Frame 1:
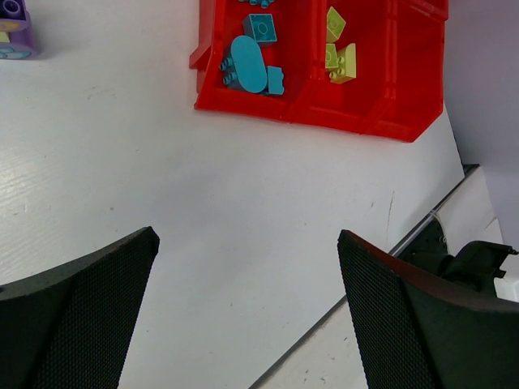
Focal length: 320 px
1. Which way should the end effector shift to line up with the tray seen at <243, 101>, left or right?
left
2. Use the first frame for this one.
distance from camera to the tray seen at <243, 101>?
34.5 cm
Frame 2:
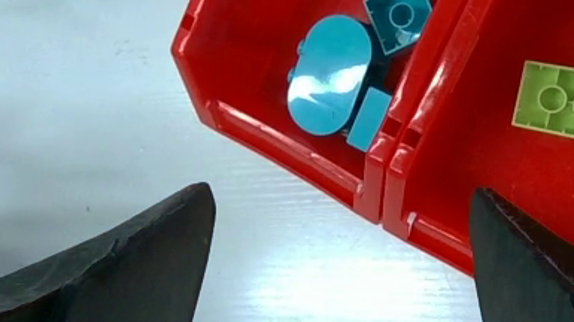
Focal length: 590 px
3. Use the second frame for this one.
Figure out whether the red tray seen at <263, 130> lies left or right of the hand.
left
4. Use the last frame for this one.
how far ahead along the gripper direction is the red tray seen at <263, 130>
11.2 cm
